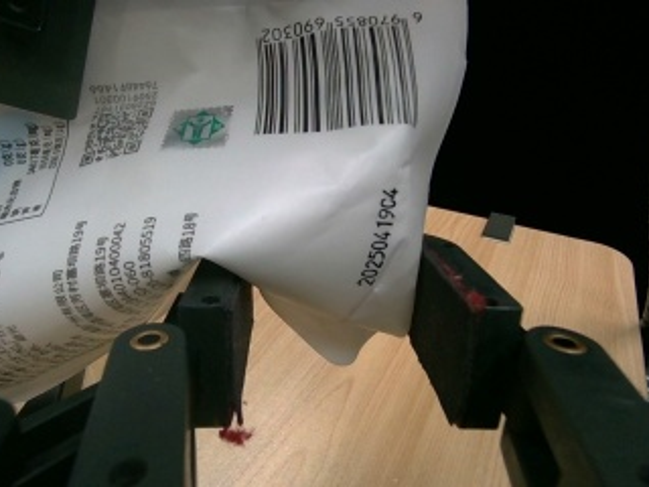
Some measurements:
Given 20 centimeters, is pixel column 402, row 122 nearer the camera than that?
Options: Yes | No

Yes

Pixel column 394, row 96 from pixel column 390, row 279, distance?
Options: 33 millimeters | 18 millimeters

33 millimeters

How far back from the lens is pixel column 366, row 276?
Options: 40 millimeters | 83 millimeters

83 millimeters

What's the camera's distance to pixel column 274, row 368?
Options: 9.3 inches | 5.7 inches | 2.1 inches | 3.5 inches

9.3 inches

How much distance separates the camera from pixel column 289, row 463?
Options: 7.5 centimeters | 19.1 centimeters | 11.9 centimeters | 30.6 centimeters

19.1 centimeters

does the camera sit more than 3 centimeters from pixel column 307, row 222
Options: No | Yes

Yes

